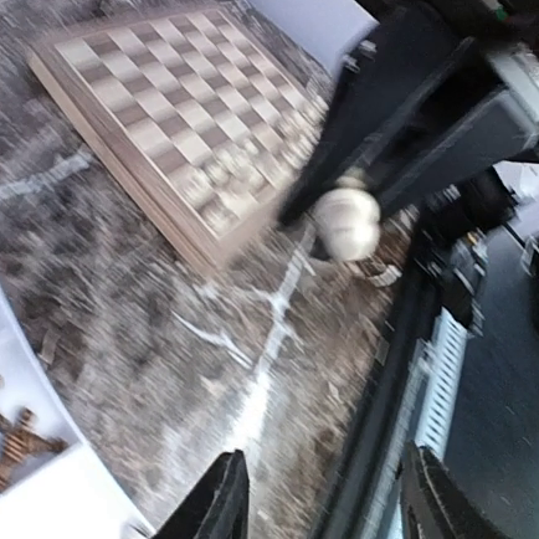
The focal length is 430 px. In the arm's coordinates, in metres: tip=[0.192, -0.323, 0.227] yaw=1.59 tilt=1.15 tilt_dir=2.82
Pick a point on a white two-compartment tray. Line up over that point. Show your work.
White two-compartment tray: at (65, 496)
Spot straight below the gripper: (129, 478)
Gap right in the picture ~ -0.042 m
Gap up in the picture ~ -0.020 m
Picture right, in the arm's axes = (cos(yaw), sin(yaw)) = (cos(1.59), sin(1.59)) = (-0.019, 1.000)
Picture up, in the arm's axes = (-sin(yaw), cos(yaw)) = (-1.000, -0.019)
Move = gap right * picture right + gap up * picture up = -0.042 * (-0.019, 1.000) + (-0.020) * (-1.000, -0.019) = (0.021, -0.042) m
Target = tip + move = (0.192, -0.323) + (0.021, -0.042) = (0.213, -0.365) m
Length of the move = sqrt(0.021**2 + (-0.042)**2) = 0.047 m
Lined up to begin with (within 0.02 m)? 0.047 >= 0.02, so no
